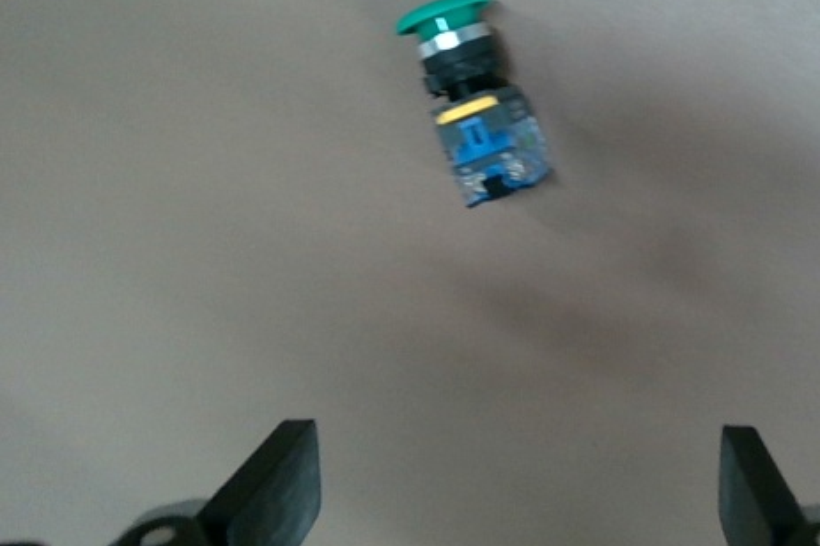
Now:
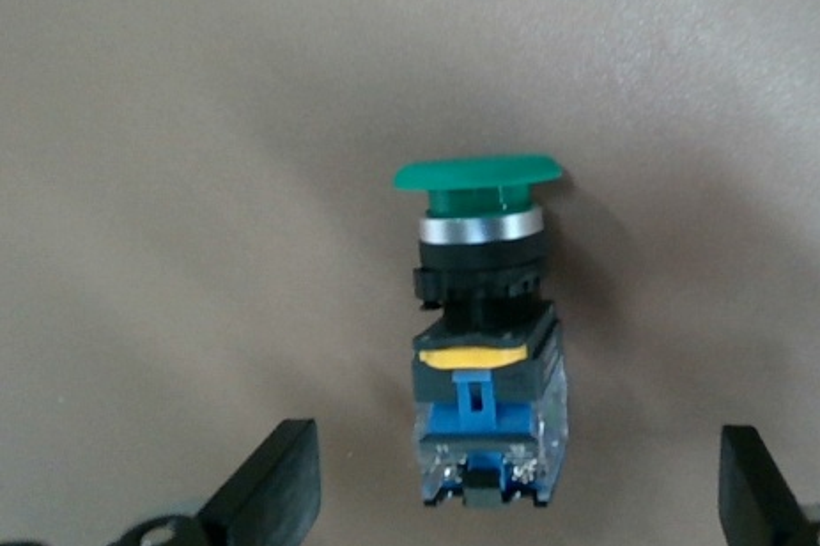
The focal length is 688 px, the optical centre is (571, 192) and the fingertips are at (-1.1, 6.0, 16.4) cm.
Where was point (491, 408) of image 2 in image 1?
[487, 139]
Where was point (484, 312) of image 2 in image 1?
[467, 88]
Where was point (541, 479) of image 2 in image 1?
[530, 176]
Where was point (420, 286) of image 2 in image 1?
[428, 86]
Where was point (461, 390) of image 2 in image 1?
[465, 133]
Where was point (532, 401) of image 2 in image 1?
[507, 127]
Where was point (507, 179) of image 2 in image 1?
[455, 4]
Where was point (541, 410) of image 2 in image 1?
[515, 133]
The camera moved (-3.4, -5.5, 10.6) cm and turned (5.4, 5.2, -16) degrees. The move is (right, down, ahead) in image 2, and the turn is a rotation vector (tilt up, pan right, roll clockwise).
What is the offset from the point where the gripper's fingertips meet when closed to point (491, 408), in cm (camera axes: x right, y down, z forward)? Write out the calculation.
Match in image 1: (487, 139)
Lens distortion: small
Without the rotation = (487, 139) rotated by (-5.4, -5.2, 16) degrees = (433, 173)
Parallax in y = 173 − 408 = -235 px
Pixels from centre = 173 − 192 = -19 px
Depth = (focal length × move down − pixels from centre × move ahead) / parallax = (688 × (-5.5) − (-19) × 10.6) / (-235) = (-3784 − (-201.4)) / (-235) = -3582.6 / (-235) = 15.2 cm
Right of the camera = (x − centre x) × depth / focal length = (491 − 571) × 15.2 / 688 = -1.8 cm
Down from the camera = (y − centre y) × depth / focal length = (408 − 192) × 15.2 / 688 = 4.8 cm
From the fingertips = (right, down, depth) − fingertips = (-1.8, 4.8, 15.2) − (-1.1, 6.0, 16.4) = (-0.7, -1.2, -1.2) cm
Between the fingers? maybe
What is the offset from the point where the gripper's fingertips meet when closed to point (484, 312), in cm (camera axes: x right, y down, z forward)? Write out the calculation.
Match in image 1: (467, 88)
Lens distortion: small
Without the rotation = (467, 88) rotated by (-5.4, -5.2, 16) degrees = (429, 118)
Parallax in y = 118 − 312 = -194 px
Pixels from centre = 118 − 192 = -74 px
Depth = (focal length × move down − pixels from centre × move ahead) / parallax = (688 × (-5.5) − (-74) × 10.6) / (-194) = (-3784 − (-784.4)) / (-194) = -2999.6 / (-194) = 15.5 cm
Right of the camera = (x − centre x) × depth / focal length = (484 − 571) × 15.5 / 688 = -2.0 cm
Down from the camera = (y − centre y) × depth / focal length = (312 − 192) × 15.5 / 688 = 2.7 cm
From the fingertips = (right, down, depth) − fingertips = (-2.0, 2.7, 15.5) − (-1.1, 6.0, 16.4) = (-0.9, -3.3, -0.9) cm
Between the fingers? no
